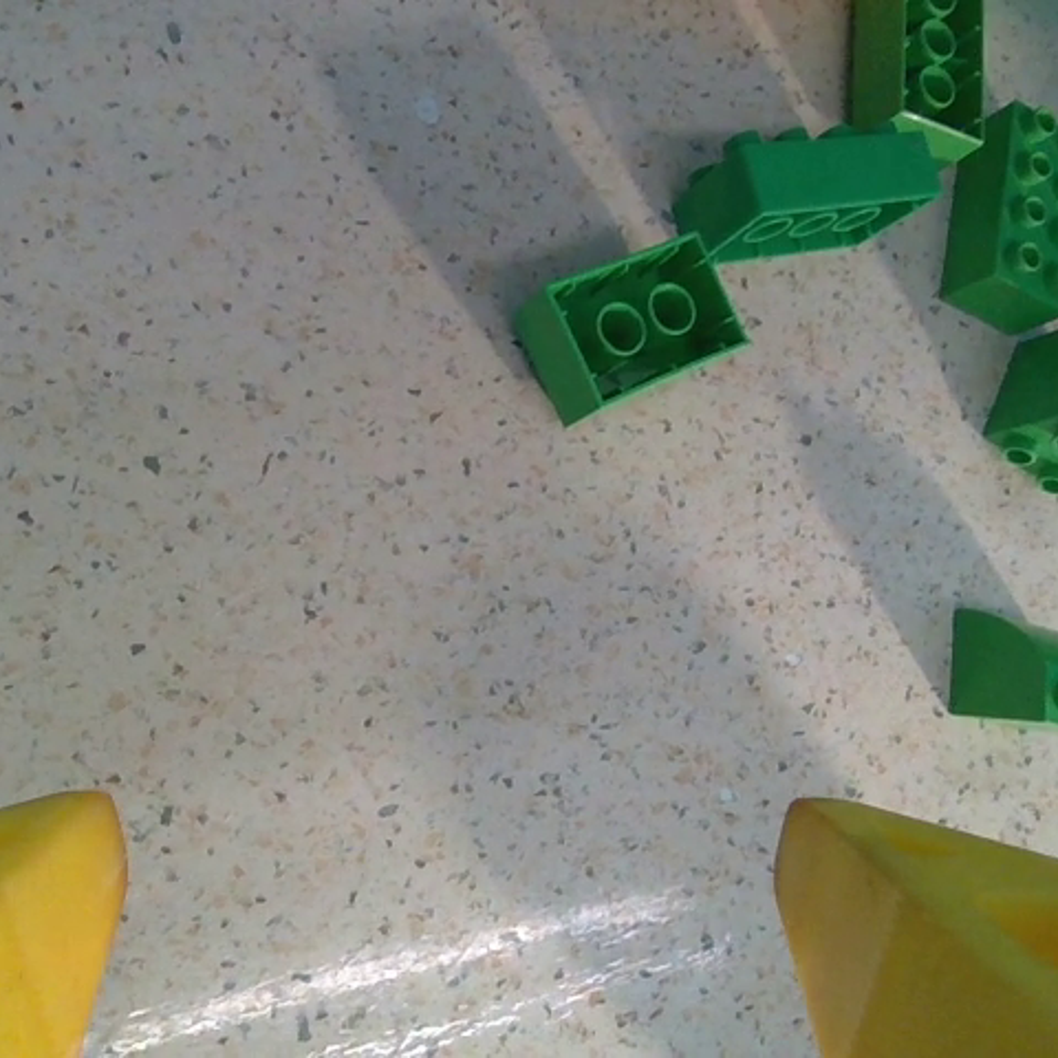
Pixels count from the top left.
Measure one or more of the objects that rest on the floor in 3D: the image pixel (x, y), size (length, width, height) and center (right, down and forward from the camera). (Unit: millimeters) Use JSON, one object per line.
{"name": "green toy brick", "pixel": [596, 340], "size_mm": [52, 33, 23], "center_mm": [23, -50, 220]}

